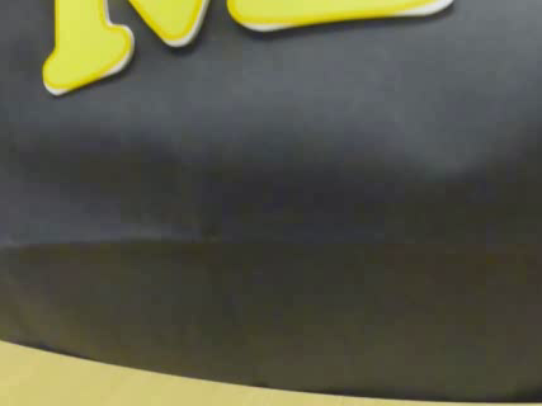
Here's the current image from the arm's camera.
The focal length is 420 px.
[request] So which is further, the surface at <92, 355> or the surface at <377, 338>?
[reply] The surface at <92, 355>.
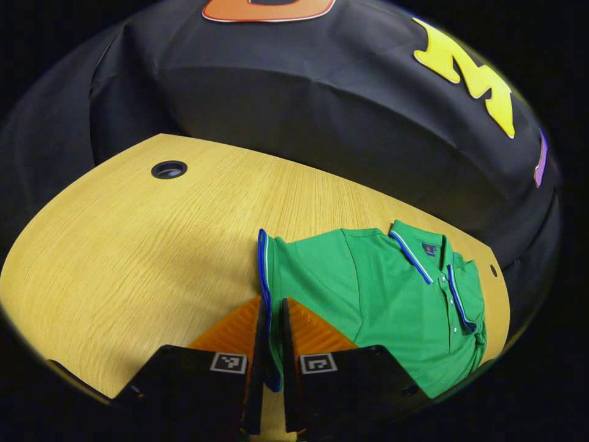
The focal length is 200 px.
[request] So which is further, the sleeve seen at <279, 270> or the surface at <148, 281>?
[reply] The sleeve seen at <279, 270>.
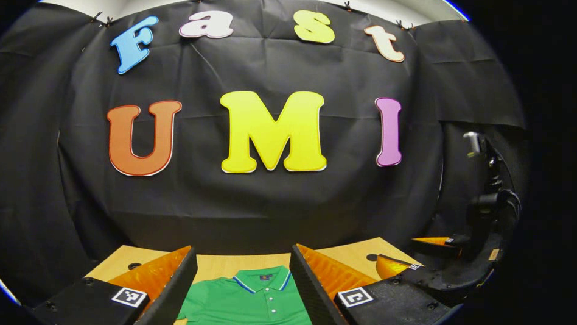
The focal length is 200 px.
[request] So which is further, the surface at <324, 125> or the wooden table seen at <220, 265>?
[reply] The surface at <324, 125>.
